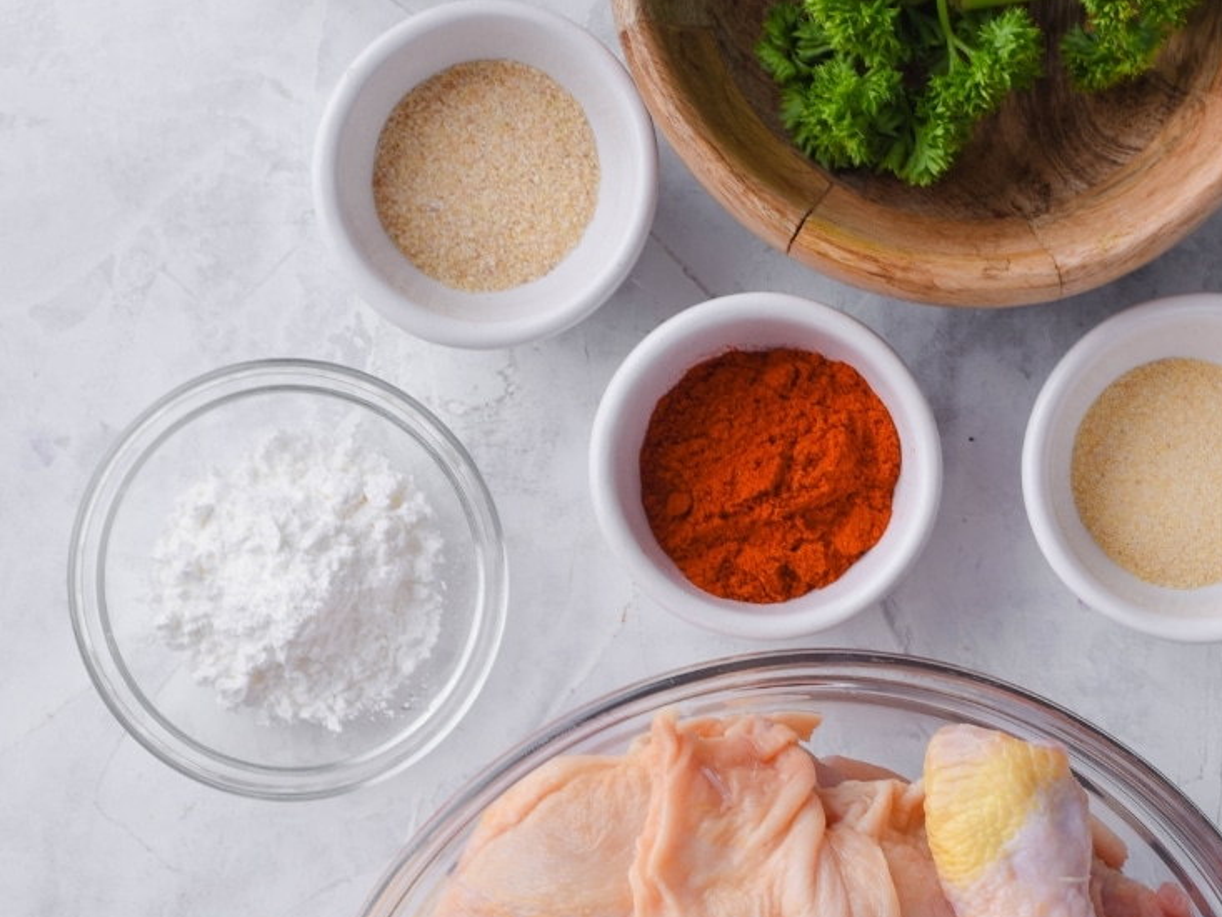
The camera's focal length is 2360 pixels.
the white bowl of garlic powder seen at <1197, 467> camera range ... 52.2 centimeters
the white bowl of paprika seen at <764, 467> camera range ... 51.2 centimeters
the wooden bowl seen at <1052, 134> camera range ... 52.5 centimeters
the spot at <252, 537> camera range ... 51.9 centimeters
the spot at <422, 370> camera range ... 54.1 centimeters
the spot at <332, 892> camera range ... 54.1 centimeters
